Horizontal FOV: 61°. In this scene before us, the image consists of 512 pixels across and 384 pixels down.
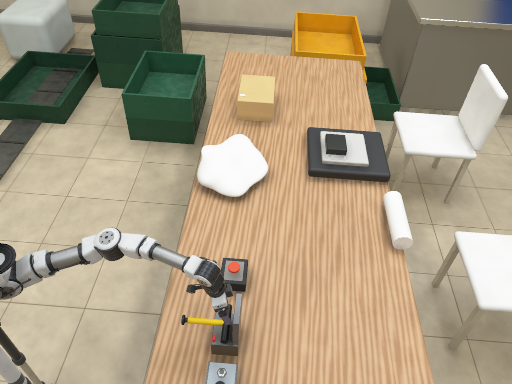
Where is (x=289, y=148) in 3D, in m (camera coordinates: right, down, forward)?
(0.194, -0.252, 2.526)

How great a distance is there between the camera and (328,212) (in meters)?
2.170

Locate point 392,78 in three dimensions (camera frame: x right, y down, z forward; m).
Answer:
(1.363, -1.133, 4.347)

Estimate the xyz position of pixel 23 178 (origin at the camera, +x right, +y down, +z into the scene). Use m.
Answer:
(-1.785, -0.104, 3.343)

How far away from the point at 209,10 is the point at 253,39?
0.637 meters

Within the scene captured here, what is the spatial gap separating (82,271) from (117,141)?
1.344 metres

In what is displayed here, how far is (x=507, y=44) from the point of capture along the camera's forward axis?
12.453ft

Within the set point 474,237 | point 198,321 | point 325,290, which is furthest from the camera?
point 474,237

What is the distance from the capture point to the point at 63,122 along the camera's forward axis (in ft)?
12.628

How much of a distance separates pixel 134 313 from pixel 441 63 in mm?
3352

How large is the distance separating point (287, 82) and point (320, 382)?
82.33 inches

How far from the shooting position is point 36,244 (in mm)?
2895

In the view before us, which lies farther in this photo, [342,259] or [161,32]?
[161,32]

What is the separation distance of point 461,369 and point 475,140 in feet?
4.915

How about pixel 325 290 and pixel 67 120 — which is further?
pixel 67 120

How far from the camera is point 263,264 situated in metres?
1.923

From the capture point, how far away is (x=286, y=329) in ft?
5.589

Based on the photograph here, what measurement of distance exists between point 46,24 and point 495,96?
4.115 meters

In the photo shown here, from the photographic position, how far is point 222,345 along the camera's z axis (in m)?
1.563

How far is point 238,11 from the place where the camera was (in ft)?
17.197

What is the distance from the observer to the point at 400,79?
13.931 feet

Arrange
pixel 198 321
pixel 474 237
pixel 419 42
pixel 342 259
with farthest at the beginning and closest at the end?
1. pixel 419 42
2. pixel 474 237
3. pixel 342 259
4. pixel 198 321

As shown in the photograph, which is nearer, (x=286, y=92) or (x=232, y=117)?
(x=232, y=117)
